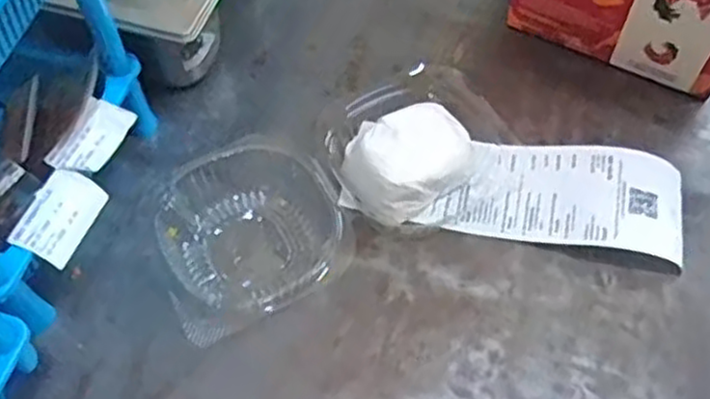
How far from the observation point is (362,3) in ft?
2.092

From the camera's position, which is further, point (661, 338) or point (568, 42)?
point (568, 42)

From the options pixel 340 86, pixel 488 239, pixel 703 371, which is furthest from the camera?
pixel 340 86

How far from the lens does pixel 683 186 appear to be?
0.522 meters

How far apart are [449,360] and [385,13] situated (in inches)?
12.02

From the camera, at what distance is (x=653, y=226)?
496mm

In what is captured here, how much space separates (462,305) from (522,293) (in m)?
0.042

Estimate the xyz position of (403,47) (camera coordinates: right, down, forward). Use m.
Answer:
(0.039, -0.121, 0.590)

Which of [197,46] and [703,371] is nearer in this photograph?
[703,371]

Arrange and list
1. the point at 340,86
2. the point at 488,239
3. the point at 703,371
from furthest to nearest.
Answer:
the point at 340,86 > the point at 488,239 > the point at 703,371

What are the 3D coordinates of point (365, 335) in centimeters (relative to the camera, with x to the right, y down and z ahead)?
(0.7, 8.9, 48.2)

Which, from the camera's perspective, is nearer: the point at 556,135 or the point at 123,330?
the point at 123,330

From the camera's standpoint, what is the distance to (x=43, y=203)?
0.452 m

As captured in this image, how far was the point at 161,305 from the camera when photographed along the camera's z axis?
0.494 metres

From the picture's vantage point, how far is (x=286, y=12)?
63.2cm

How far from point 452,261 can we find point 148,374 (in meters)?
0.213

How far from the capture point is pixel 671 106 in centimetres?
58.1

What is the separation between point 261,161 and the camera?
1.757 ft

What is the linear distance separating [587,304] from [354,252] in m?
0.159

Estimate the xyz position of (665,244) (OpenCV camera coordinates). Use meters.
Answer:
(0.205, 0.030, 0.489)

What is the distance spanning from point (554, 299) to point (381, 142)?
0.513ft

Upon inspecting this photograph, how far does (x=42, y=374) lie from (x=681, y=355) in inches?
15.90

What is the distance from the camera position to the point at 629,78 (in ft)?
1.932
